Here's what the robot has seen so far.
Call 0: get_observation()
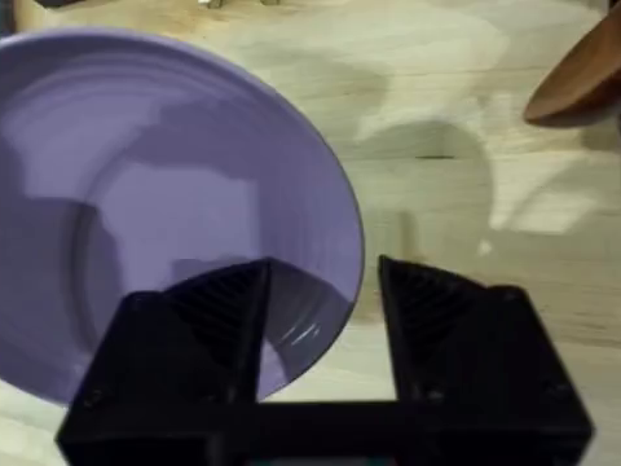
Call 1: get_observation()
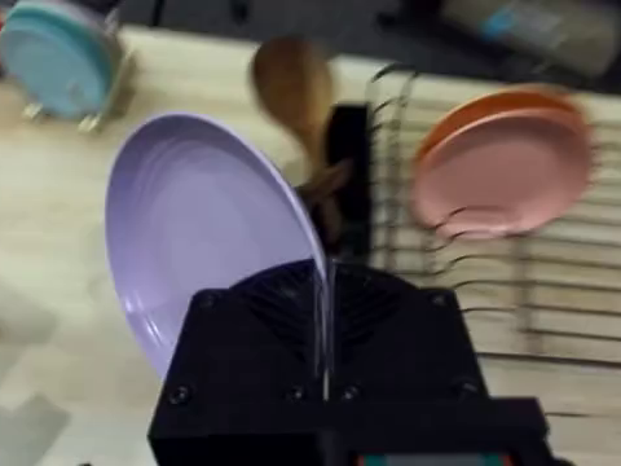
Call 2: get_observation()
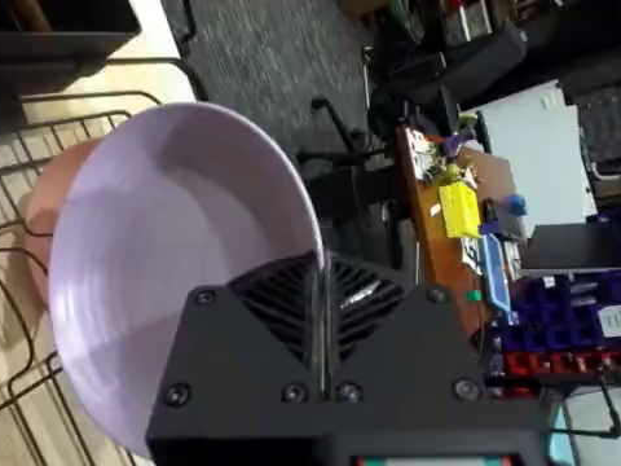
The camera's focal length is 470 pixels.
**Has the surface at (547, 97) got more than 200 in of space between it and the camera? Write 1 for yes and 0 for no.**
0

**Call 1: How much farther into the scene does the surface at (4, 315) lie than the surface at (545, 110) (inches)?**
2.9 in.

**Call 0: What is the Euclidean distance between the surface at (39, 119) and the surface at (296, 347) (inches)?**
5.4 in.

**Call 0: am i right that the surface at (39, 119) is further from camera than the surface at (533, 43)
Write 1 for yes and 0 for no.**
0

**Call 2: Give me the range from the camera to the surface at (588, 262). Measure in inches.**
74.6 in.

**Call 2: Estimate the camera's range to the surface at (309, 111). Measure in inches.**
94.7 in.

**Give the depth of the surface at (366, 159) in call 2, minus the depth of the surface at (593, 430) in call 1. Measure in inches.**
75.2 in.

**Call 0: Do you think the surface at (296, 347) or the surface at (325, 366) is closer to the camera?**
The surface at (296, 347).

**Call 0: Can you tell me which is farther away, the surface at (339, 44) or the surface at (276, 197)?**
The surface at (339, 44).

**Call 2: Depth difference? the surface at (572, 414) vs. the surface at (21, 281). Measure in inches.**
73.5 in.

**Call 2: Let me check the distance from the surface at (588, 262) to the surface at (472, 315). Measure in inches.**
28.8 in.

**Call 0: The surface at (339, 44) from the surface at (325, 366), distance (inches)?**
11.3 in.

